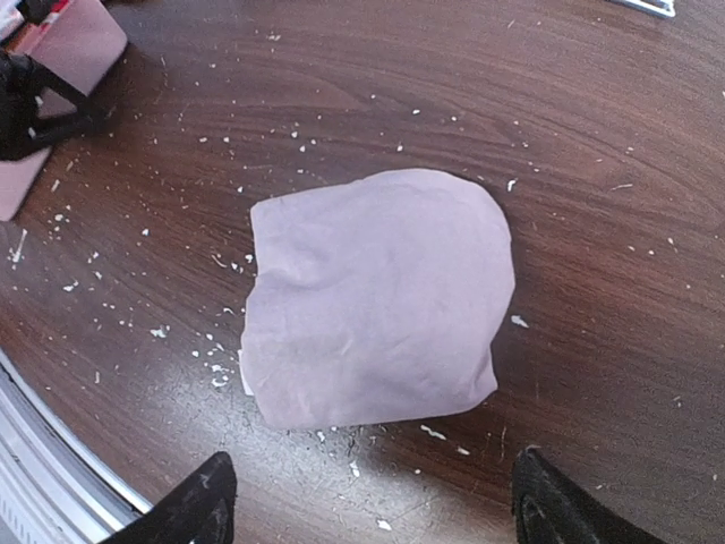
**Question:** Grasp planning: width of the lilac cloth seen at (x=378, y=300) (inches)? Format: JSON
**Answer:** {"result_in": 4.4}

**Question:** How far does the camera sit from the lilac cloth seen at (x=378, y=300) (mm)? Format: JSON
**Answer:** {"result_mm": 148}

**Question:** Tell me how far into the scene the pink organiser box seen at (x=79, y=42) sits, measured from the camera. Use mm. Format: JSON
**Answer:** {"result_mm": 234}

